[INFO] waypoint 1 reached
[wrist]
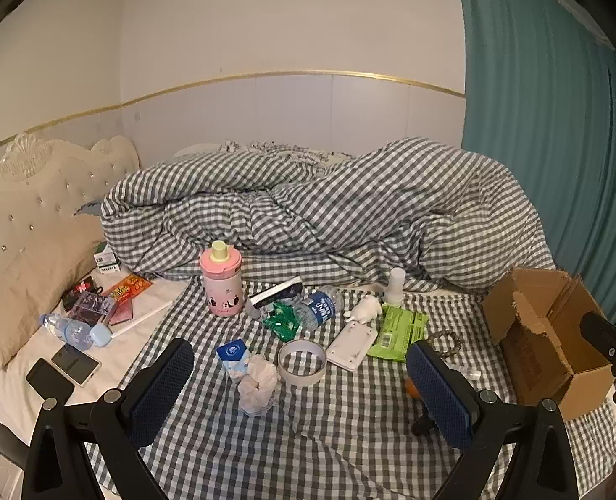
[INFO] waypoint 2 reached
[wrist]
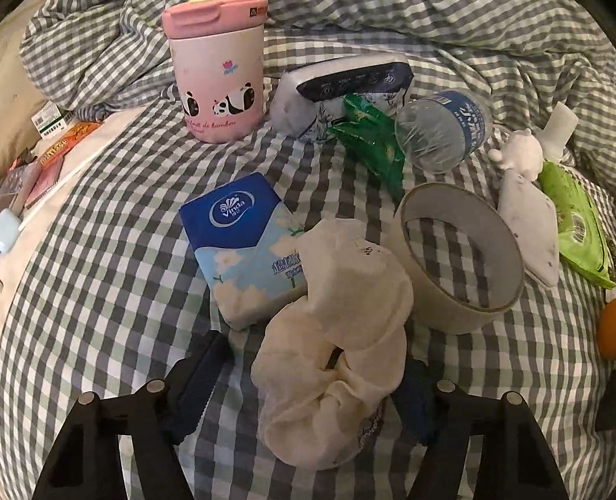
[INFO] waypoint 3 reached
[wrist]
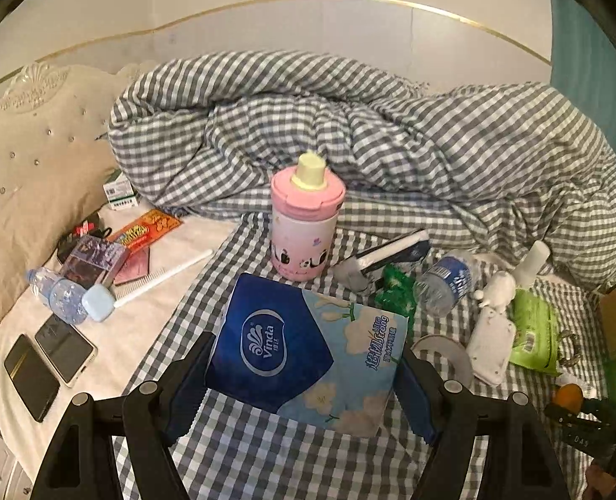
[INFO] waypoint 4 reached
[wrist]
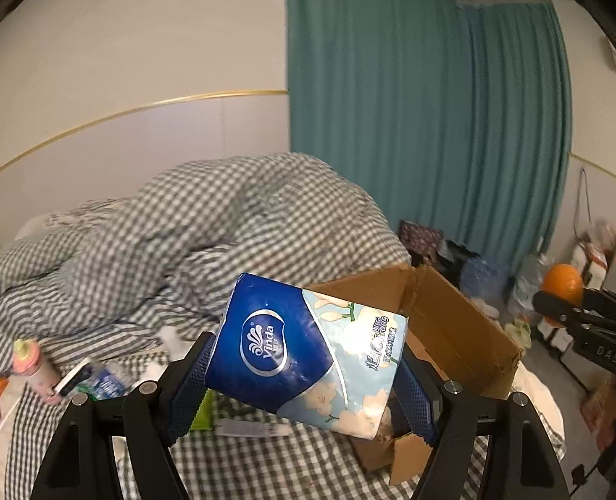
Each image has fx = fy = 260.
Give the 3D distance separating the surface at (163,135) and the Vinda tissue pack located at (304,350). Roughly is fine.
1295mm.
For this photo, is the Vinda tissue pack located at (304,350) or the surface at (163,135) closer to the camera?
The Vinda tissue pack located at (304,350).
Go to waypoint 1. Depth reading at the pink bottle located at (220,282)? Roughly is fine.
475mm.
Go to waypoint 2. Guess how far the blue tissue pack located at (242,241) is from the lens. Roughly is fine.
117mm.
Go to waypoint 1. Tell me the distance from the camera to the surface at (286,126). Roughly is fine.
1252mm.
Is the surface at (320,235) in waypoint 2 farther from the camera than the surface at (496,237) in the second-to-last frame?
No.
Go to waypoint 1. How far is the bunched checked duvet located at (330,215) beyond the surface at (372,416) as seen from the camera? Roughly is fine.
192mm.
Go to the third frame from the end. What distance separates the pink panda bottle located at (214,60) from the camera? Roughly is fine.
147mm.
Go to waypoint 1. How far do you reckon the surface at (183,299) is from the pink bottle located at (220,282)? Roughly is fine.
143mm.
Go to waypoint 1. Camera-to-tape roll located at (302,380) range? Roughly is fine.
372mm.
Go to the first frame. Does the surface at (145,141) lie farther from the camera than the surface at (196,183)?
Yes.
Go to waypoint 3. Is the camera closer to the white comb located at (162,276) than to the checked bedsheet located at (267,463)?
No.
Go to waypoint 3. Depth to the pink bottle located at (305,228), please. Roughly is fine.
286mm.
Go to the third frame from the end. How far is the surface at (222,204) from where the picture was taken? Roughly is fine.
128mm.
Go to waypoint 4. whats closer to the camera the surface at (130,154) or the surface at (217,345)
The surface at (217,345).
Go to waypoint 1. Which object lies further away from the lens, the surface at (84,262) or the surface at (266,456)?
The surface at (84,262).
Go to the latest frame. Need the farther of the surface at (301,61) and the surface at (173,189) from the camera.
The surface at (301,61).
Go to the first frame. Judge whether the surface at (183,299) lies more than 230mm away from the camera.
Yes.
